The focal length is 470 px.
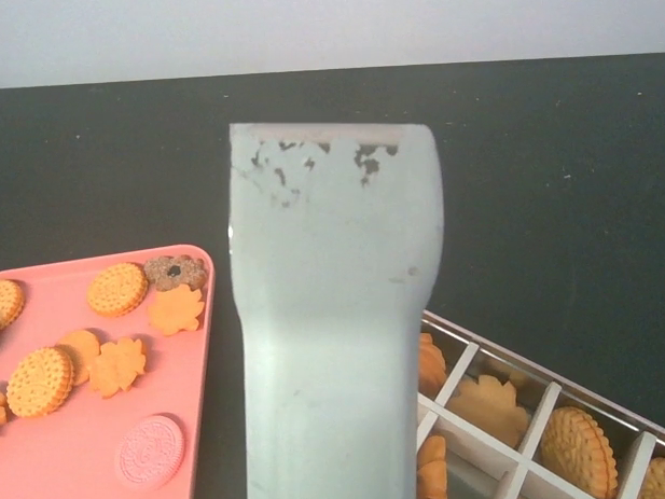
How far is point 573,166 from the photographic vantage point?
0.390 metres

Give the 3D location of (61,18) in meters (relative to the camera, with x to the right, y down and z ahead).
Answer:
(-0.333, -0.284, 0.563)

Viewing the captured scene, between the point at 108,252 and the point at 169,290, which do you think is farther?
the point at 108,252

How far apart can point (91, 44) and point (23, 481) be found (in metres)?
0.522

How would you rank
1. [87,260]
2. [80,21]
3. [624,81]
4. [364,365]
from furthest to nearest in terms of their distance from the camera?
1. [80,21]
2. [624,81]
3. [87,260]
4. [364,365]

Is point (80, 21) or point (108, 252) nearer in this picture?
point (108, 252)

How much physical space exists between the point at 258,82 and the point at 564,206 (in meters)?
0.355

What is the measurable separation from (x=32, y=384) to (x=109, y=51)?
17.99 inches

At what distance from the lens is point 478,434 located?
222mm

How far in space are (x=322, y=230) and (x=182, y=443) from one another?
0.894 ft

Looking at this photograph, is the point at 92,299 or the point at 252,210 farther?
the point at 92,299

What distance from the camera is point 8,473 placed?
28.8 centimetres

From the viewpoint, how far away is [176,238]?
0.397 metres

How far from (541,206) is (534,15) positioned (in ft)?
0.847

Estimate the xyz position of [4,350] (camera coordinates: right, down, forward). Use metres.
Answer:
(-0.249, 0.077, 0.346)

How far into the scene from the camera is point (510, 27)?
512mm

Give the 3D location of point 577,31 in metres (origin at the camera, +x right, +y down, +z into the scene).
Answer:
(0.264, -0.236, 0.507)

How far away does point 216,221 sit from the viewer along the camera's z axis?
0.405 metres

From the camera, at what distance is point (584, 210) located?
0.359 m

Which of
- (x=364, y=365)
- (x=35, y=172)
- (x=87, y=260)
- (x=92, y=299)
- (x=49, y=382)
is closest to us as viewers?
(x=364, y=365)

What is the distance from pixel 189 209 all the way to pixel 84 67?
0.354 m

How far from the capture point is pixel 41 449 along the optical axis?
29.4cm

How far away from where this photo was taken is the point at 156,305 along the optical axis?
0.337m
